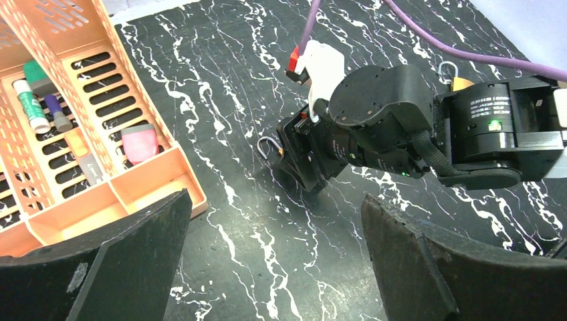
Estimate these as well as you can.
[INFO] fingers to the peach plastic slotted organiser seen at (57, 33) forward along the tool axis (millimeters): 316
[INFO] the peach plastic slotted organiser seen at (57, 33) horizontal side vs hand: left
